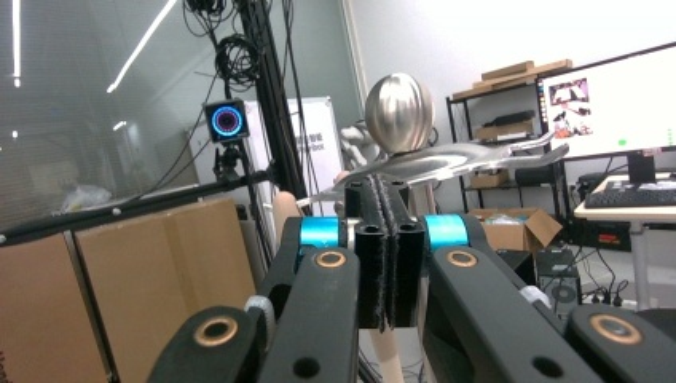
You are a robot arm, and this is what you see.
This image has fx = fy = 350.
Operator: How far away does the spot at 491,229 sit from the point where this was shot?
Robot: Maybe 233.9 centimeters.
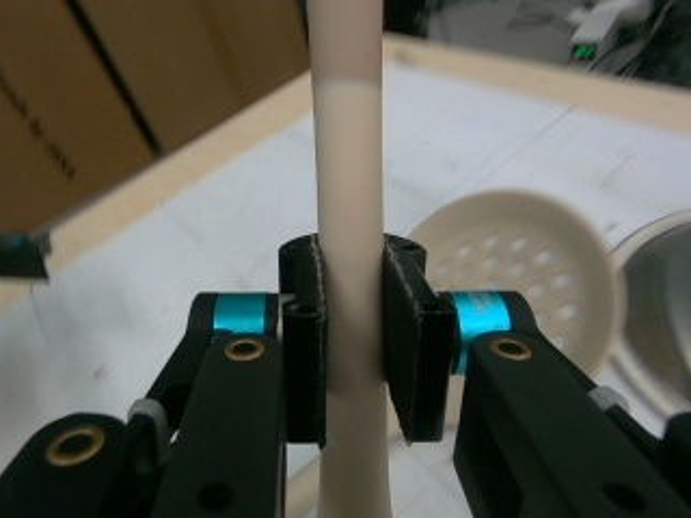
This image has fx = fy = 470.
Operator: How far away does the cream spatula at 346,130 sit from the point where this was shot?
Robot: Maybe 8.6 centimeters.
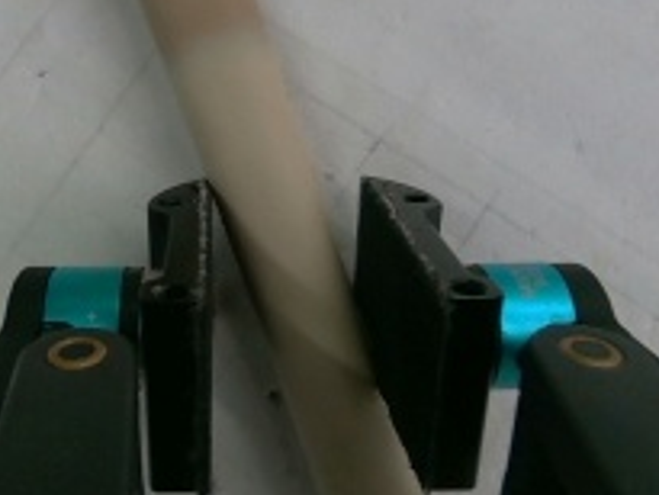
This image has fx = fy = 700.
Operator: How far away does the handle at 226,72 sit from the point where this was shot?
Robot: Maybe 9.3 centimeters.
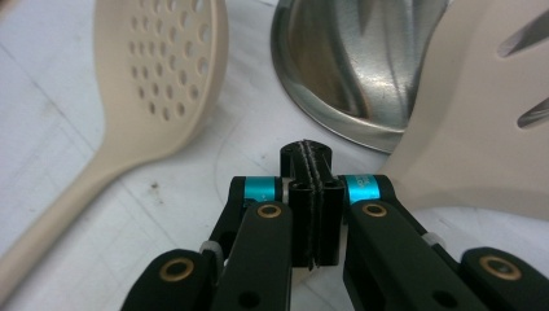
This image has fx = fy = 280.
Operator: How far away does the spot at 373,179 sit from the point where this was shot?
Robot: Maybe 8.2 centimeters.
